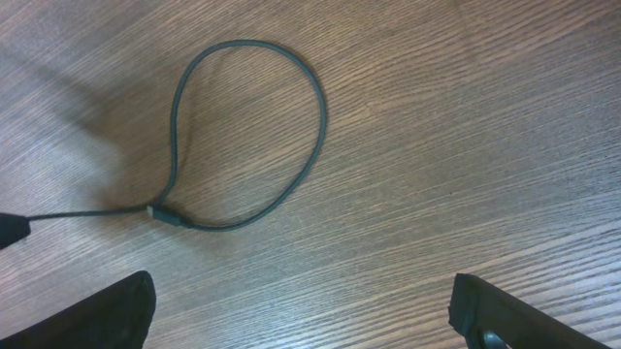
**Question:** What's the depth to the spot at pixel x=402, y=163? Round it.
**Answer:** Approx. 0.22 m.

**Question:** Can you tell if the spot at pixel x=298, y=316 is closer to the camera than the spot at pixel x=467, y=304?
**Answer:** No.

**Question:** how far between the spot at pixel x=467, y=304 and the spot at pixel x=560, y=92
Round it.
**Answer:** Approx. 0.18 m.

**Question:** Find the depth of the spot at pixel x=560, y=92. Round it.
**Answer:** Approx. 0.20 m.

